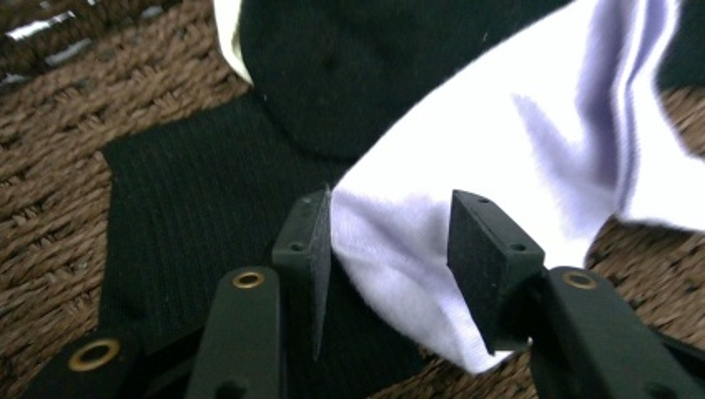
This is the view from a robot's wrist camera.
Question: what depth is the surface at [672, 150] at
In millimetres, please. Number only.
Answer: 102

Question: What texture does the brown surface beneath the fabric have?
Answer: It has a woven, braided texture like wicker or rope.

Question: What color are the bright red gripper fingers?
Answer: The gripper fingers are not red; they are black or dark grey.

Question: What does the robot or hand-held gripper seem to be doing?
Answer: It seems to be picking up or handling a piece of fabric from a pile.

